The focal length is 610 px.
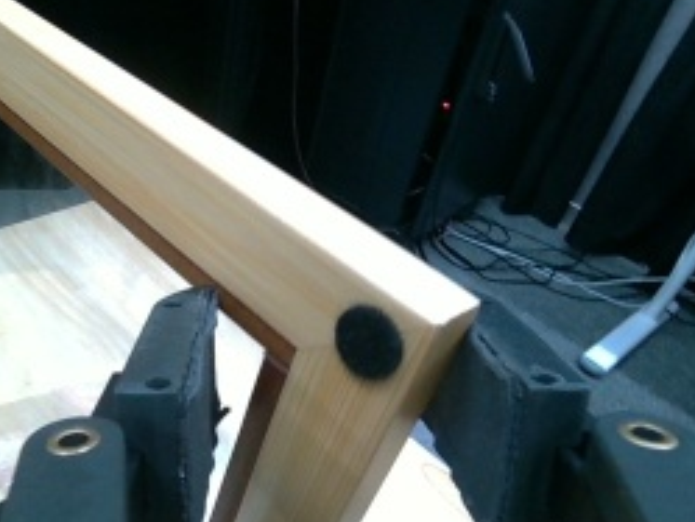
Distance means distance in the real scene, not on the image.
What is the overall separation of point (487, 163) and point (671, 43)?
21.86 inches

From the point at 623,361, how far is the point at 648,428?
176.0 centimetres

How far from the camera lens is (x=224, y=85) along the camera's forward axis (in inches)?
56.89

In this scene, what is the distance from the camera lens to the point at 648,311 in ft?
5.91

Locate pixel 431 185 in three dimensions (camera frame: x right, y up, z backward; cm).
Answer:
(21.8, 20.1, -169.3)

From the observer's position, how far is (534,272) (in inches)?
75.42

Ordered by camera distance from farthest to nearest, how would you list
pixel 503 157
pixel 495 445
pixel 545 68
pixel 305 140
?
pixel 503 157 → pixel 545 68 → pixel 305 140 → pixel 495 445

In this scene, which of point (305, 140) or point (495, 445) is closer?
point (495, 445)

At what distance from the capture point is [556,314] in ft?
5.79

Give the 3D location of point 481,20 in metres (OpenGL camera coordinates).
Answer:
(0.291, 0.533, -1.423)

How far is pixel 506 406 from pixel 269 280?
1.44 inches

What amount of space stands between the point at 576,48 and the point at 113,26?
131.0 cm

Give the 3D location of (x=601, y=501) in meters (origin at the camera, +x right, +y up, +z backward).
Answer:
(0.026, -0.025, -0.065)

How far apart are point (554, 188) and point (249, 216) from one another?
2159 millimetres

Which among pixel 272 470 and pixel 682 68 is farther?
pixel 682 68

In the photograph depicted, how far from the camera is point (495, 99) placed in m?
1.52

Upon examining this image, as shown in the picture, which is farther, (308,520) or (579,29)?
(579,29)

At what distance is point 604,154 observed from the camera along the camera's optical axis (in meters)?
2.01

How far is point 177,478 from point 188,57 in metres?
1.54

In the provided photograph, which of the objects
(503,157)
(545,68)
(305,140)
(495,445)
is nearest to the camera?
(495,445)

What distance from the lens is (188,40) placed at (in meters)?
1.45

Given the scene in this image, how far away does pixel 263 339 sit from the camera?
9.1 centimetres

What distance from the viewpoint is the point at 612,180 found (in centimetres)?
195.4
